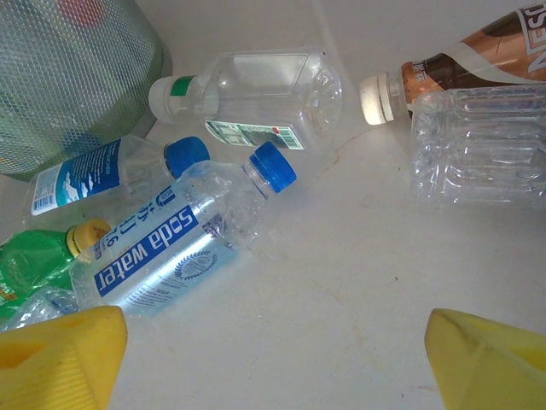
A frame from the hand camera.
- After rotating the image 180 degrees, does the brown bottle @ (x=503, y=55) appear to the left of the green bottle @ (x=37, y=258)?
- yes
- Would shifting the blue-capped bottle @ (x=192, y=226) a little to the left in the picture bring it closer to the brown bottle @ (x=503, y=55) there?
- no
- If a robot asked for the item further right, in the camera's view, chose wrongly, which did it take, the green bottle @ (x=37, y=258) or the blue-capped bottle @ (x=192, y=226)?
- the green bottle
